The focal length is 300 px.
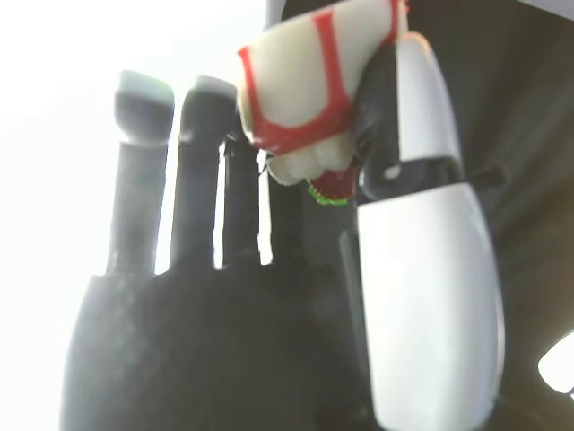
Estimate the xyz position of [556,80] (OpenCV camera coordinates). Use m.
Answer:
(0.601, -0.361, 0.663)

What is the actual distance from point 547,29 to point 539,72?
0.313ft

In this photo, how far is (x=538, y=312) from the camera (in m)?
0.729

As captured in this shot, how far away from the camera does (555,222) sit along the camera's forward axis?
0.705 meters

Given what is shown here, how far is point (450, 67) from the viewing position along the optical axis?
0.747 m

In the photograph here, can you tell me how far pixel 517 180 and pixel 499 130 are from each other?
0.133 metres

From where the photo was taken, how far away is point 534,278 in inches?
29.05

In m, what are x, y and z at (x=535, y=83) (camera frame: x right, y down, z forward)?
(0.567, -0.362, 0.684)

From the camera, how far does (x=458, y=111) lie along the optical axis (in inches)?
30.15

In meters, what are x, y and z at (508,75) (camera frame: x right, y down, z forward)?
(0.516, -0.391, 0.705)

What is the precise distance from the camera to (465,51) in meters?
0.728

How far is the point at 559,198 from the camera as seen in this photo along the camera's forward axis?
2.280 feet

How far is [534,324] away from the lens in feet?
2.413

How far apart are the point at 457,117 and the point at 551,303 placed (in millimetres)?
521

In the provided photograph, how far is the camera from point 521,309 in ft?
2.482
